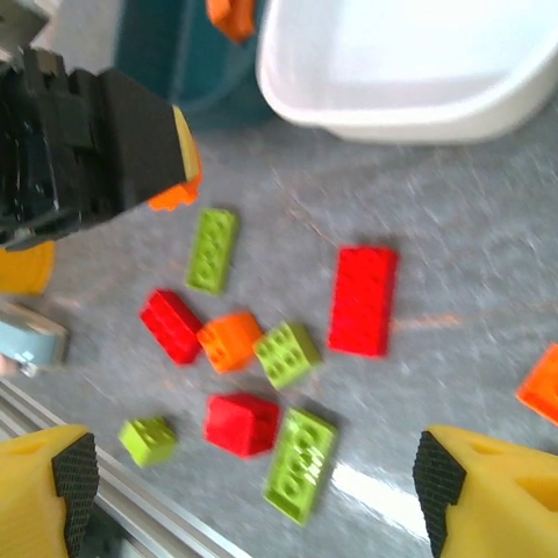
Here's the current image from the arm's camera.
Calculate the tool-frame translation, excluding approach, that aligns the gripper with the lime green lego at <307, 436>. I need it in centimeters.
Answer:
3 centimetres right, 15 centimetres down.
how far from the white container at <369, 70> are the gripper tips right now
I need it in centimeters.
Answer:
28 centimetres.
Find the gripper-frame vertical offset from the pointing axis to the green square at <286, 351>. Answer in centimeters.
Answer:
10 centimetres down.
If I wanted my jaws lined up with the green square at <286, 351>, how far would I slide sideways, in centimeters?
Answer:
2 centimetres right.
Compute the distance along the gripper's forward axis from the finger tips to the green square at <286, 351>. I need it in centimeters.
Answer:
17 centimetres.
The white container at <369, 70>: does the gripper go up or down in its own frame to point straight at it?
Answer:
Up.
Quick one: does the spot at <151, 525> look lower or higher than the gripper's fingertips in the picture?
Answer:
Lower.
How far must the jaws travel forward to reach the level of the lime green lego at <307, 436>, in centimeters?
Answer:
15 centimetres.
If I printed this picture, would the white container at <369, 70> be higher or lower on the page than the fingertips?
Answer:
Higher.
